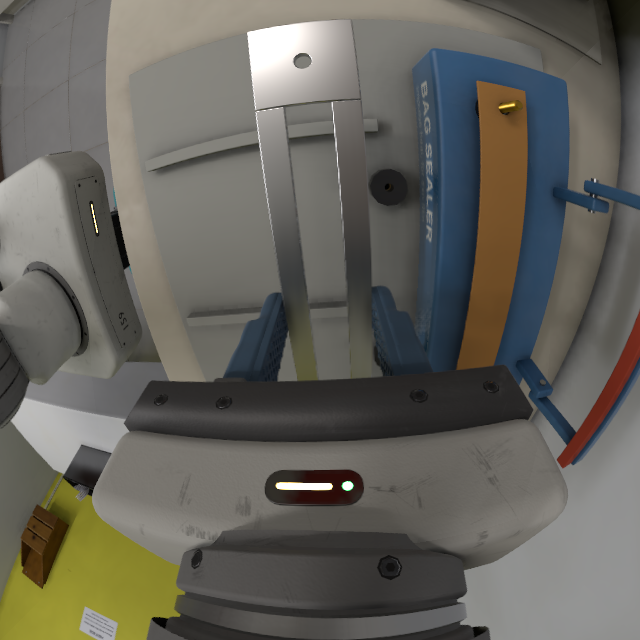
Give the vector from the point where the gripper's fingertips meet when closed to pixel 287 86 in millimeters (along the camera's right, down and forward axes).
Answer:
(-19, -91, -67)

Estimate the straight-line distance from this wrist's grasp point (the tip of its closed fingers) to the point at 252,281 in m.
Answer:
0.113

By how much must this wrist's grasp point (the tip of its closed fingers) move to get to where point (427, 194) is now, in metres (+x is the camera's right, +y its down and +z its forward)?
(0.070, -0.079, 0.020)

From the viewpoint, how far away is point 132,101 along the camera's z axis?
0.542 ft

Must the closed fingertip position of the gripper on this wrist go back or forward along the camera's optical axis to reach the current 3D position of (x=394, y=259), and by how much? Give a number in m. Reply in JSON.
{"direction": "forward", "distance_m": 0.073}

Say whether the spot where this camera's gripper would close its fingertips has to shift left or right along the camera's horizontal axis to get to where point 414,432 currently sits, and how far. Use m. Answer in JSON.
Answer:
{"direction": "right", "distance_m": 0.016}

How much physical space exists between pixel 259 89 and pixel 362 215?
0.245ft

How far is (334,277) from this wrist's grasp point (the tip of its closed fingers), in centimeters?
8.9

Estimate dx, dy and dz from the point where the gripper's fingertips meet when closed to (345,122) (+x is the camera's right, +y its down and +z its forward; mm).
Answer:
(6, -75, -59)

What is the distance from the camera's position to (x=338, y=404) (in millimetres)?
70

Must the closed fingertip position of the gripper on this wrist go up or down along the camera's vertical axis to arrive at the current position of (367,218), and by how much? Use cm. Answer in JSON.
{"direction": "up", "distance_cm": 3.8}

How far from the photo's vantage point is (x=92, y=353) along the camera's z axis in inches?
13.69

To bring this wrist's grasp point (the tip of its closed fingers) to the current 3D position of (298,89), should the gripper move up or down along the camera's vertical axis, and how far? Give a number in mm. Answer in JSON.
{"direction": "up", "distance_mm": 89}

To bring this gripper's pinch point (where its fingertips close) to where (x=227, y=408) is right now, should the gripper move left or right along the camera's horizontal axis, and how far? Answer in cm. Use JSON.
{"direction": "left", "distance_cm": 2.9}

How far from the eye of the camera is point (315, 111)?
17.8cm

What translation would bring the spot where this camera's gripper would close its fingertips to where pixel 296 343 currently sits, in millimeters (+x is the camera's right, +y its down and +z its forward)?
(-18, 22, 1)

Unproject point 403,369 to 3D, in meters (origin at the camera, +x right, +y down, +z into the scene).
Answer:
(0.028, 0.017, 0.096)

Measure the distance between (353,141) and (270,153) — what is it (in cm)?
3.6

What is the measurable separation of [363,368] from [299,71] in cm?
16.0

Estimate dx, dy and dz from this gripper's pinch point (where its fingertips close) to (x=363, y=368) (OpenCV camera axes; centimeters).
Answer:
(2.1, 3.7, 0.9)
